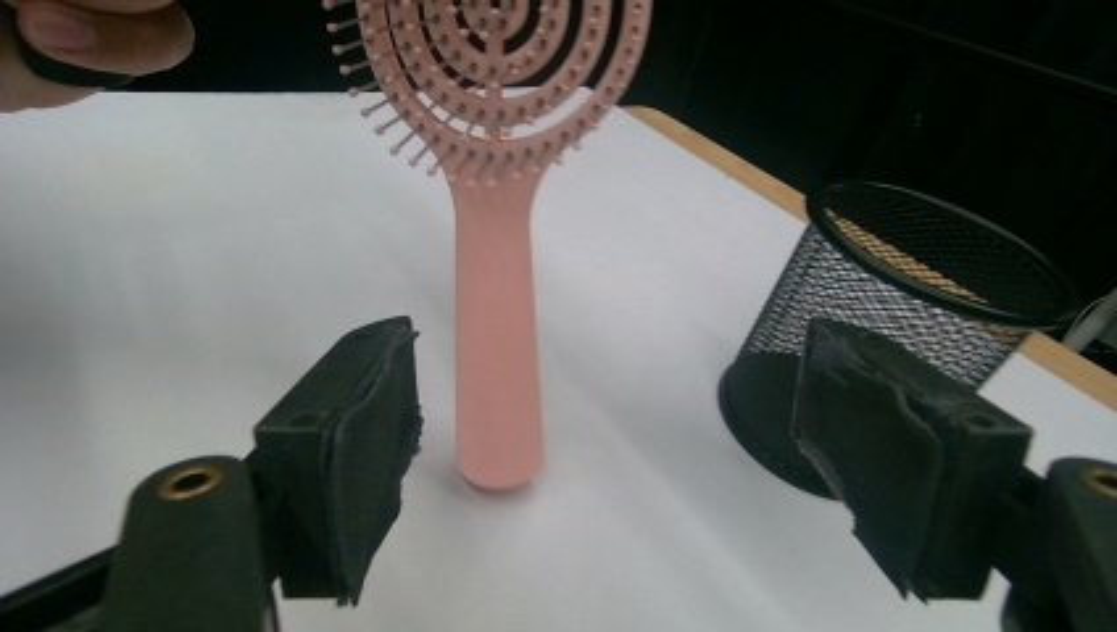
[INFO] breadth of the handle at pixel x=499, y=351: 0.023 metres.
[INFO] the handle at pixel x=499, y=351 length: 0.092 metres.
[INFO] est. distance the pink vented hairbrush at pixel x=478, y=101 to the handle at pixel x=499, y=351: 0.067 metres.
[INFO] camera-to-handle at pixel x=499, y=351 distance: 0.163 metres.
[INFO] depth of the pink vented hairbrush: 0.146 metres.
